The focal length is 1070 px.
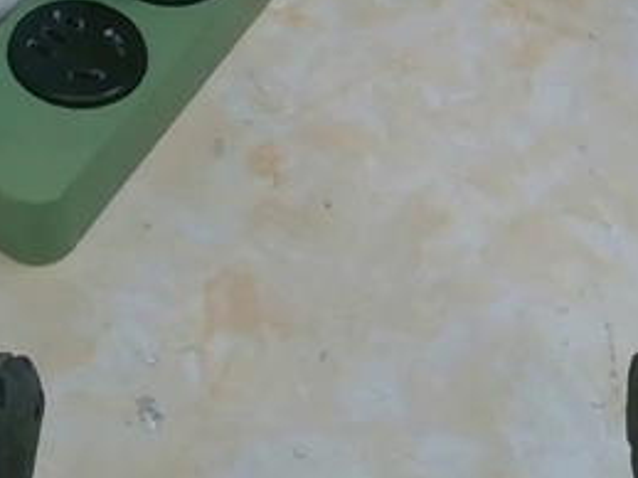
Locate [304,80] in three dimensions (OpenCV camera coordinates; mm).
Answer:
(-5, -50, 335)

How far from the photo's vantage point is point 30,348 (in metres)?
0.271

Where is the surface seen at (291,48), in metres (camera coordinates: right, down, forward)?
(-0.009, -0.061, 0.340)

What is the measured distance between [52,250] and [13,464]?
145 mm

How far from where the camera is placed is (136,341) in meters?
0.278

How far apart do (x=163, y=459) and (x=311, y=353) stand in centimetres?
4.9

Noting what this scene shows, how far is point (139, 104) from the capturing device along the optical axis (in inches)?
11.18

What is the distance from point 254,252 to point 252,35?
8.0 centimetres

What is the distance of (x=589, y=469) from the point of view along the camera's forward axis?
28.5 cm

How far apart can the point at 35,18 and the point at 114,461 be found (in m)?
0.119

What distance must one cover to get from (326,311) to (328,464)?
4.4 cm

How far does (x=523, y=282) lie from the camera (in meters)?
0.312

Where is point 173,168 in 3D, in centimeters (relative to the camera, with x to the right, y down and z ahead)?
(-4.2, -2.0, 30.8)

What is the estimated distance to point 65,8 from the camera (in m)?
0.290

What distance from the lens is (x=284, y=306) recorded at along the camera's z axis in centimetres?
29.2

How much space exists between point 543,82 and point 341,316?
0.385 feet

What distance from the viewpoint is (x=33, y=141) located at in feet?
0.883

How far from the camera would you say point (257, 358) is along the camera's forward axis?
11.14 inches
